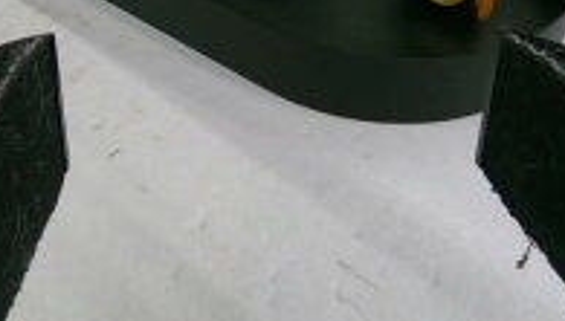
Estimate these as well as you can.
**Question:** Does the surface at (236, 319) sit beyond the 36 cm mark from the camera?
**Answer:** No

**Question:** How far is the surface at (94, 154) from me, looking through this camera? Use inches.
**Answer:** 8.3 in

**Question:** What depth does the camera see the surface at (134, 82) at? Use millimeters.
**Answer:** 235 mm

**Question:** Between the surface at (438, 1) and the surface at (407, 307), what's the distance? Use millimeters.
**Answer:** 132 mm

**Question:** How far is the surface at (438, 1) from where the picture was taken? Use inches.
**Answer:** 10.1 in

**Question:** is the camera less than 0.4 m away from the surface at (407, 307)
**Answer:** Yes

